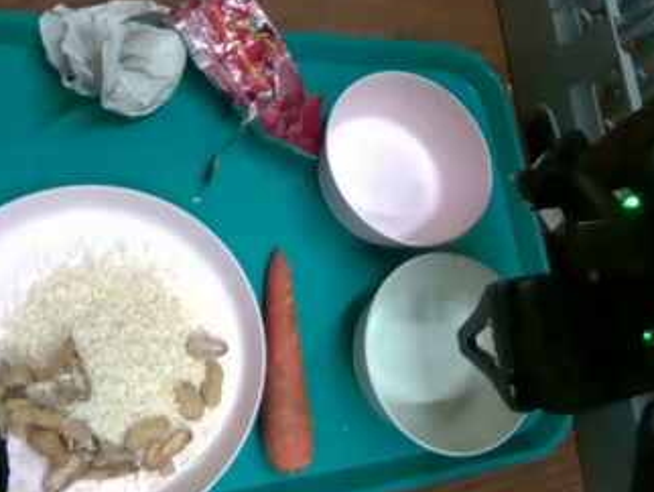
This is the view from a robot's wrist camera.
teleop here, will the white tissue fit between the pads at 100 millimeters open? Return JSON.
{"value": true}
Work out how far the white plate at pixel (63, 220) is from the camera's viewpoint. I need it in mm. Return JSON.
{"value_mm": 368}
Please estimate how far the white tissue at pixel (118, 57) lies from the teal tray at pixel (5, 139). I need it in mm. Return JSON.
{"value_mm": 81}
